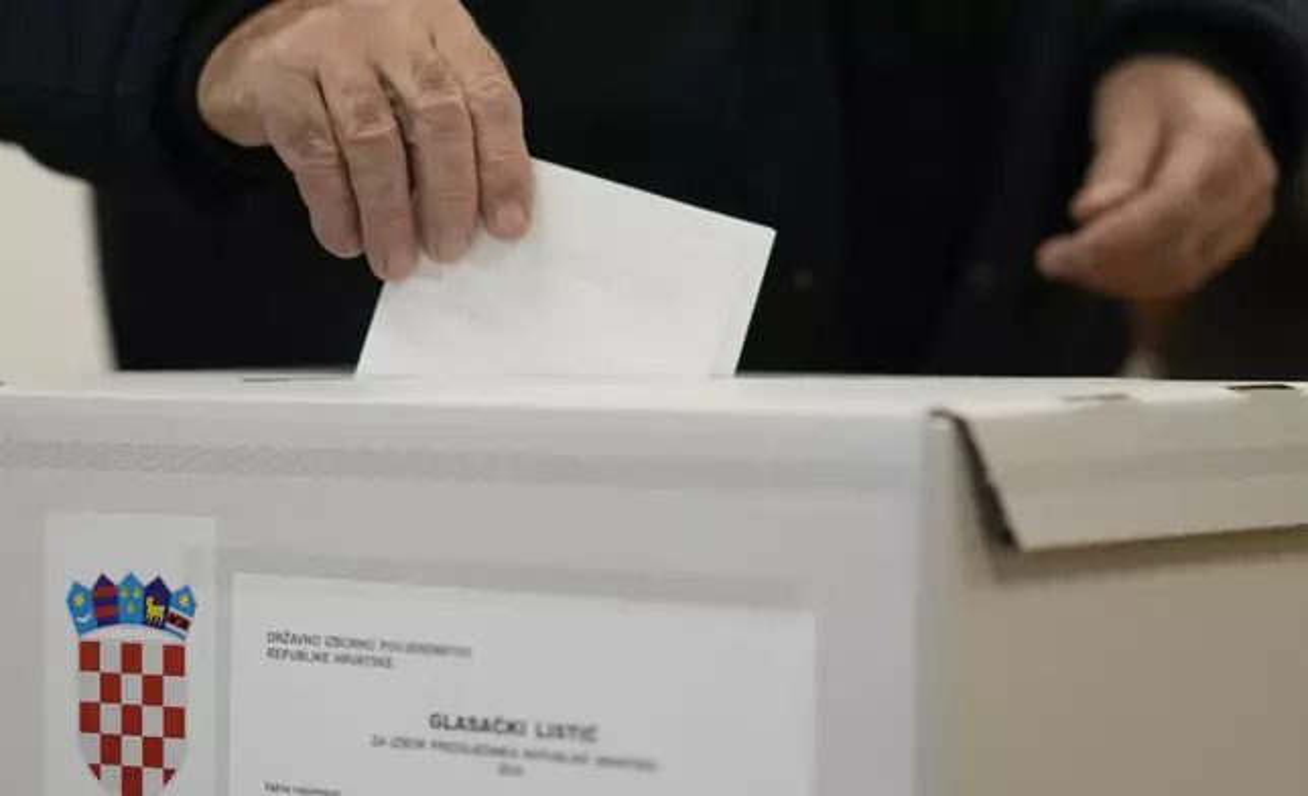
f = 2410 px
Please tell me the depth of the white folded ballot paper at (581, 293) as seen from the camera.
Its depth is about 34.0 in.
